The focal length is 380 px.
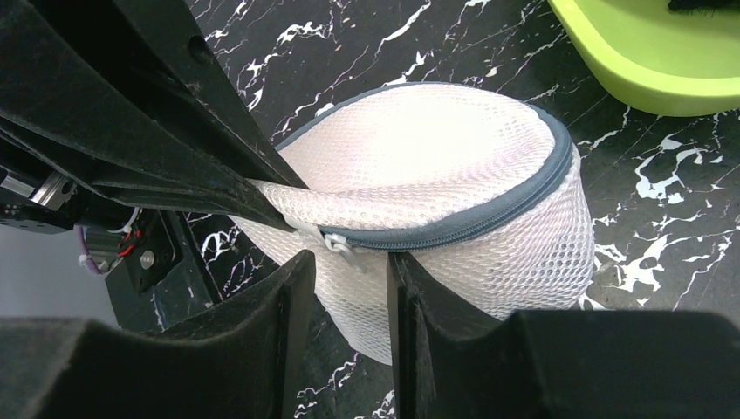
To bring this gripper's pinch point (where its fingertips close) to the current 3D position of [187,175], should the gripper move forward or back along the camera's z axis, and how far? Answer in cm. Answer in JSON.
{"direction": "back", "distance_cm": 2.7}

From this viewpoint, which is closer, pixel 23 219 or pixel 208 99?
pixel 208 99

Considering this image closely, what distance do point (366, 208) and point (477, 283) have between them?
55mm

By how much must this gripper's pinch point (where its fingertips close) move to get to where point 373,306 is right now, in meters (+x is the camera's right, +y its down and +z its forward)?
(0.009, 0.024, 0.018)

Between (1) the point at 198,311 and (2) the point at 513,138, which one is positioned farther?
(1) the point at 198,311

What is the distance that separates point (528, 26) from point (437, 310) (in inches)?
10.67

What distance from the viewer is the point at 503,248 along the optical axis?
14.4cm

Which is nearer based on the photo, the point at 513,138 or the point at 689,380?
the point at 689,380

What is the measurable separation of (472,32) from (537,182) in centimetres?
20.5

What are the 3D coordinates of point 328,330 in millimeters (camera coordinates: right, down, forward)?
(-33, 92, 298)

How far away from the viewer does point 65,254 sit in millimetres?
474

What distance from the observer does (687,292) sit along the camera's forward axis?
210mm

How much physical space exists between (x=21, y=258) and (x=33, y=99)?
0.599 metres

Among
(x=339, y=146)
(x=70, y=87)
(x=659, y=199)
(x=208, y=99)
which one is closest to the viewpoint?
(x=70, y=87)

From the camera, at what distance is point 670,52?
0.767 ft

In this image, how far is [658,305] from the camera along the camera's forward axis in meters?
0.214

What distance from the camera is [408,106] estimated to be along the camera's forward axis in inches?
8.01

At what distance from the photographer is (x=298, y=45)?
1.221 ft

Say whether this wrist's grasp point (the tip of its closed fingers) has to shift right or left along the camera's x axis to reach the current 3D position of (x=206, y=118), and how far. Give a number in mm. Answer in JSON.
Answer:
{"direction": "left", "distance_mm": 48}

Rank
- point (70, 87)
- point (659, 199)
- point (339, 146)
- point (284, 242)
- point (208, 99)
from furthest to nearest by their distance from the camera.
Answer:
point (659, 199), point (339, 146), point (284, 242), point (208, 99), point (70, 87)

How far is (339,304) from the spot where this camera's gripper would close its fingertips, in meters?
0.035

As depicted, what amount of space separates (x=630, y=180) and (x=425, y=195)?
16.9cm

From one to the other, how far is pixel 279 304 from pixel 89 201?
370 mm

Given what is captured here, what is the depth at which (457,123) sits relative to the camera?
0.187 meters

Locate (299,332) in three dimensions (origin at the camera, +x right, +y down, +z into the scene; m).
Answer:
(-0.021, 0.036, 0.114)

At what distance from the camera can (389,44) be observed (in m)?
0.327

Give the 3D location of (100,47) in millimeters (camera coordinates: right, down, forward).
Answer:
(-78, -48, 108)
